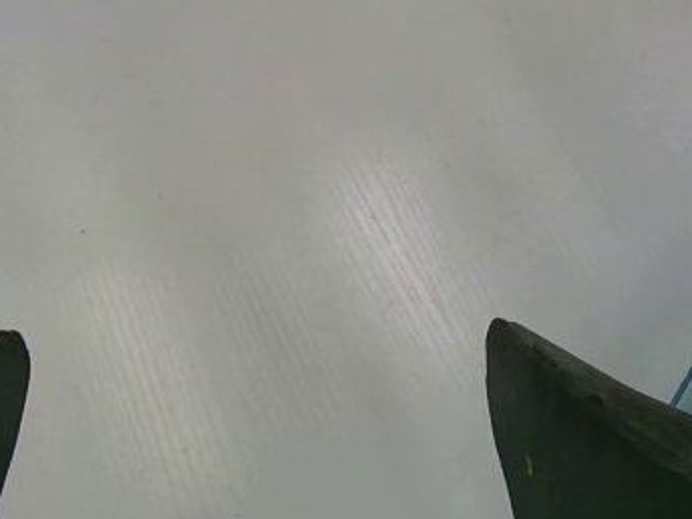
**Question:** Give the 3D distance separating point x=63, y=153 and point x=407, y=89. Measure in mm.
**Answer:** around 186 mm

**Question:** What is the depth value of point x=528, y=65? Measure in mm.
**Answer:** around 400 mm

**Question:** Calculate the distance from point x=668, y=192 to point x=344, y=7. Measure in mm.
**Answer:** around 186 mm

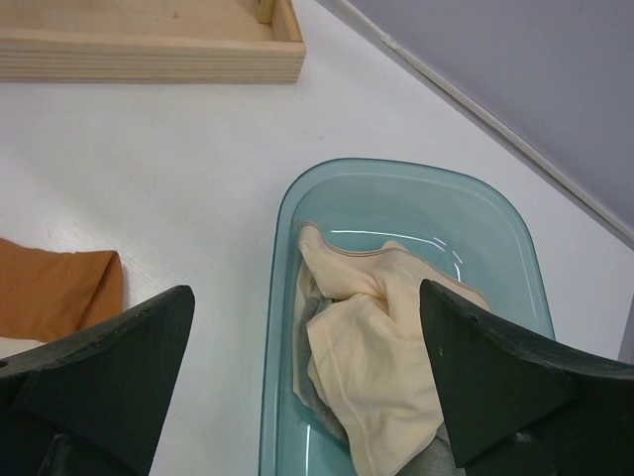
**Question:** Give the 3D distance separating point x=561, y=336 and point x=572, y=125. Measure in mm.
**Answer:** around 287 mm

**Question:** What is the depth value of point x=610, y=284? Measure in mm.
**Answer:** around 518 mm

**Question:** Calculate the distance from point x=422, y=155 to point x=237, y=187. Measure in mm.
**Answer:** around 247 mm

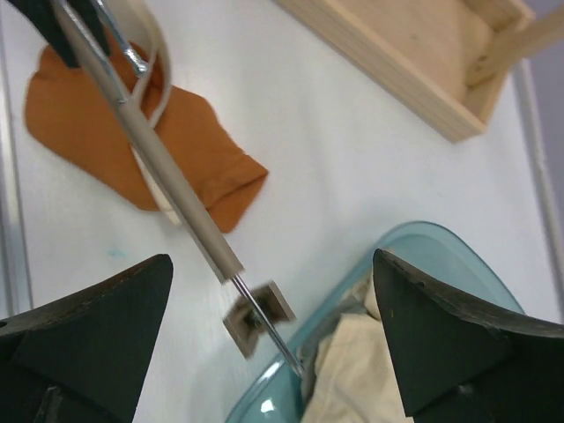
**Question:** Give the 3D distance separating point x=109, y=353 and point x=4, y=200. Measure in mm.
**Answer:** around 326 mm

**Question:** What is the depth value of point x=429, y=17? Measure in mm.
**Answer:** around 520 mm

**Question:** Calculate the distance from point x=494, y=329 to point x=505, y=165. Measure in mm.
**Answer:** around 582 mm

